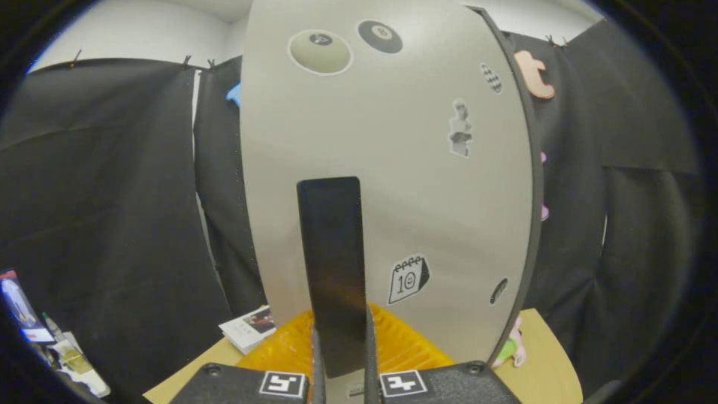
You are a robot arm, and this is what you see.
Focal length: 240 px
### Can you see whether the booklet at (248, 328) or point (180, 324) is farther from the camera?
Point (180, 324).

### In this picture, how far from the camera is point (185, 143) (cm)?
84.5 cm.

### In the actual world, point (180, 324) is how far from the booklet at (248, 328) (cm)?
53.2 cm.

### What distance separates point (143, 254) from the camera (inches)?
25.4 in.

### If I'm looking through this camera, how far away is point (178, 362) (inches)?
24.6 in.

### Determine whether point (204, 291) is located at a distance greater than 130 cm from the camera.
No.

